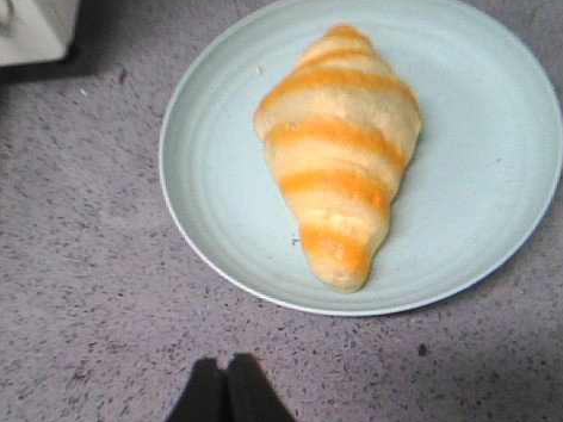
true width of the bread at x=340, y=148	7.7 centimeters
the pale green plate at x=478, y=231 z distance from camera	28.4 centimeters
